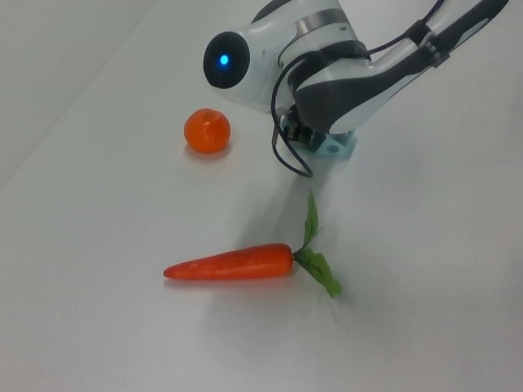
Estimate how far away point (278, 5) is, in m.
0.891
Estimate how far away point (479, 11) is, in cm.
79.1
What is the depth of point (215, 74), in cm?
88.7
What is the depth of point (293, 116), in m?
1.065
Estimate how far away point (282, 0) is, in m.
0.893
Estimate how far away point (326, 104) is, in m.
0.839
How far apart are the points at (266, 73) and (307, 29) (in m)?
0.071
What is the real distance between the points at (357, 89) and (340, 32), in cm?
7.5
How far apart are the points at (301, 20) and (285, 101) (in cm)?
13.8
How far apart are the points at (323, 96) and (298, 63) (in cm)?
5.3
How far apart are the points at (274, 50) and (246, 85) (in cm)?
5.3
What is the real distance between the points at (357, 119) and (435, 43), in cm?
11.8
